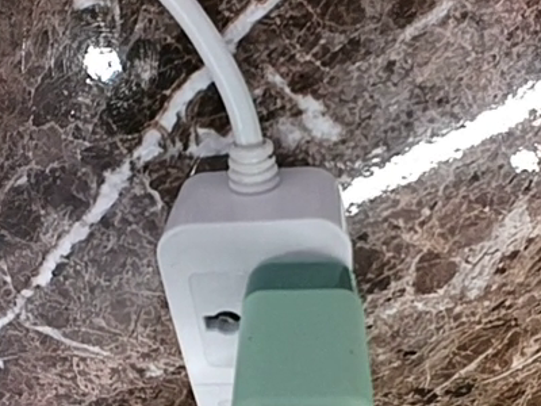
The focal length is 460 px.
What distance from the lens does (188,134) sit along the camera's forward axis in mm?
131

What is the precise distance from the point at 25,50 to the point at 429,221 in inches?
5.30

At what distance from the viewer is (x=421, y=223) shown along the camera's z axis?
140 millimetres

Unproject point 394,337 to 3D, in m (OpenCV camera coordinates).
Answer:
(0.045, 0.050, 0.162)

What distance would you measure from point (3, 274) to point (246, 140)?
0.114 metres

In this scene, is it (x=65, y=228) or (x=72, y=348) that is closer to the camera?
(x=65, y=228)

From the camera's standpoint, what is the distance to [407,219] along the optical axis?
140 mm

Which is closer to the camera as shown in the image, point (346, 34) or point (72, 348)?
point (346, 34)

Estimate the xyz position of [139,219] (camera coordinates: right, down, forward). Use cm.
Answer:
(-4.2, 0.5, 14.4)

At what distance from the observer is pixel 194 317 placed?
0.399ft

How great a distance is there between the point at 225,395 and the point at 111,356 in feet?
0.206

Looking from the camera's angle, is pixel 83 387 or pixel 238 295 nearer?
pixel 238 295

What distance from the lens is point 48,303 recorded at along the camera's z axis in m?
0.163

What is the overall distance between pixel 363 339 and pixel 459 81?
0.077 m

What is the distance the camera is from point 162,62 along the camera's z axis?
12.2 centimetres

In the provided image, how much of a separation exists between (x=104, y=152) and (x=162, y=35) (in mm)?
40

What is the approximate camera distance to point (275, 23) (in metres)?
0.116

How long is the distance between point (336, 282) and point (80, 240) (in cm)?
9.2

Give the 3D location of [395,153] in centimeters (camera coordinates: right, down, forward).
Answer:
(3.6, -1.4, 13.0)

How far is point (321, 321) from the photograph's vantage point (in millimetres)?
92

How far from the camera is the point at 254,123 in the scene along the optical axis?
0.388ft

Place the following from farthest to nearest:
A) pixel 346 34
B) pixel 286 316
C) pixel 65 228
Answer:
1. pixel 65 228
2. pixel 346 34
3. pixel 286 316

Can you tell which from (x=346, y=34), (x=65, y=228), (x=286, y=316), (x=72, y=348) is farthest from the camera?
(x=72, y=348)
